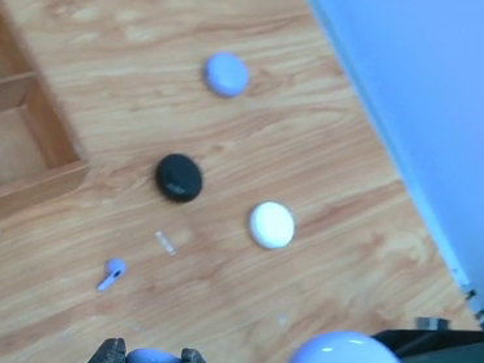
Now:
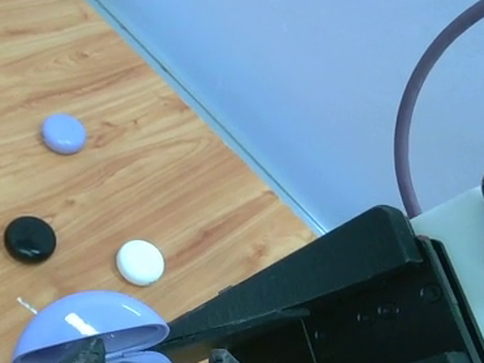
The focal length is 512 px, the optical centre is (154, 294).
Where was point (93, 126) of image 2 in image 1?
[252, 72]
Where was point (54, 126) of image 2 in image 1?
[219, 64]
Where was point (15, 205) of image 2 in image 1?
[168, 138]
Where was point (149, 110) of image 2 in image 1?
[306, 67]
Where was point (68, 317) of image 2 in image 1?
moved
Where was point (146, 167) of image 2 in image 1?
[292, 128]
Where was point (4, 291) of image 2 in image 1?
[146, 223]
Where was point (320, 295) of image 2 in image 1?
moved
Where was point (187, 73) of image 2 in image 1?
[345, 32]
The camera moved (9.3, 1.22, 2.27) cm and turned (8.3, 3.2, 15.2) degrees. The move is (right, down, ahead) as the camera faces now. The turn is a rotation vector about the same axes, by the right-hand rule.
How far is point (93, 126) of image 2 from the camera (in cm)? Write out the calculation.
In image 1: (252, 72)
Lens distortion: small
Corrected for the turn = (252, 72) rotated by (-8.3, -3.2, -15.2) degrees = (170, 143)
Disparity in x = 170 - 93 = 77 px
Pixels from centre = 170 - 154 = 16 px
Depth = (focal length × move right - pixels from centre × move ahead) / disparity = (512 × 9.3 - 16 × 2.27) / 77 = (4761.6 - 36.32) / 77 = 4725.28 / 77 = 61.4 cm
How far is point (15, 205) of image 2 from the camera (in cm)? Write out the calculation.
In image 1: (168, 138)
Lens distortion: small
Corrected for the turn = (168, 138) rotated by (-8.3, -3.2, -15.2) degrees = (109, 221)
Disparity in x = 109 - 15 = 94 px
Pixels from centre = 109 - 154 = -45 px
Depth = (focal length × move right - pixels from centre × move ahead) / disparity = (512 × 9.3 - (-45) × 2.27) / 94 = (4761.6 - (-102.15)) / 94 = 4863.75 / 94 = 51.7 cm
